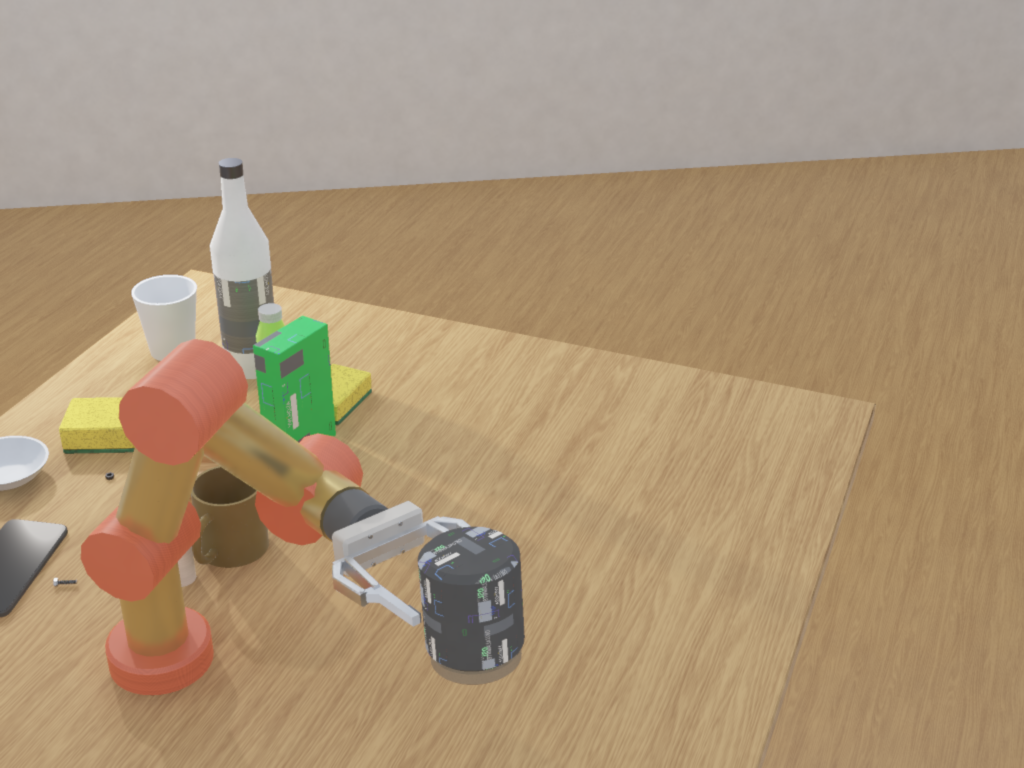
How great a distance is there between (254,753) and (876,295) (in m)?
2.926

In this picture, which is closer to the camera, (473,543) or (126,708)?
(473,543)

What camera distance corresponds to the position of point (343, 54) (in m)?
4.307

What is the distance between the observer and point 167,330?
193.5 centimetres

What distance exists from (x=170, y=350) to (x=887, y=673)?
1476 mm

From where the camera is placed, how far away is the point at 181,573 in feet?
5.066

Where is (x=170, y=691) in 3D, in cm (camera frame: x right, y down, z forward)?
(-34.0, 30.6, 140.7)

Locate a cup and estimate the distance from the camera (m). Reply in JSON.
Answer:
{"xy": [166, 312], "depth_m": 1.916}

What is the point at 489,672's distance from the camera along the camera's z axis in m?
1.236

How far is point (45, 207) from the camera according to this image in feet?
14.442

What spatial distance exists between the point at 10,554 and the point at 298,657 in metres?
0.378

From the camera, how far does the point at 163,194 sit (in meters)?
4.449

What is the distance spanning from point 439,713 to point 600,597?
24.3cm

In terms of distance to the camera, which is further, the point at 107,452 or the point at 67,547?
the point at 107,452

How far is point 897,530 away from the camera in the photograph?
118.37 inches

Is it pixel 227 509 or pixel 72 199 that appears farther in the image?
pixel 72 199

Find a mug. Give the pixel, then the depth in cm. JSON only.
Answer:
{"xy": [227, 524], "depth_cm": 155.1}

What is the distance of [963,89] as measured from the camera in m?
4.693

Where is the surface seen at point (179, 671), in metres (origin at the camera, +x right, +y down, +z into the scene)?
(-0.330, 0.285, 1.401)
